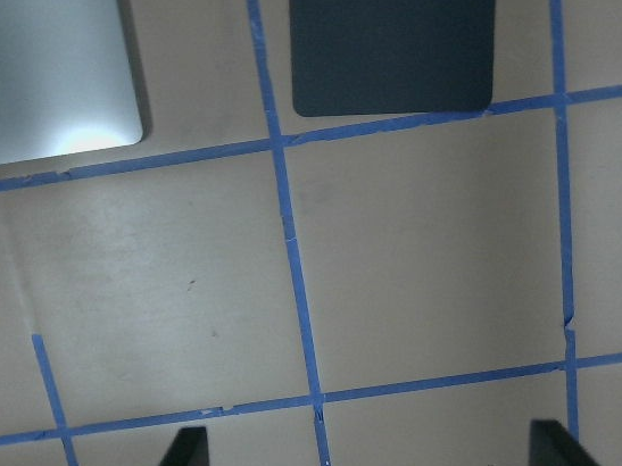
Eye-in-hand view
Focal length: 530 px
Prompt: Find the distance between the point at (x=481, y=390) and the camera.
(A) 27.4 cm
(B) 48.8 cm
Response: (B) 48.8 cm

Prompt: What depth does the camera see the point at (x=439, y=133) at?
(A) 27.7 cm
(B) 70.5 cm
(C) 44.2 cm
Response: (C) 44.2 cm

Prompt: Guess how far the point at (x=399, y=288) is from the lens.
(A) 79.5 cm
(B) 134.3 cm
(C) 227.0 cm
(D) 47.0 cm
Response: (D) 47.0 cm

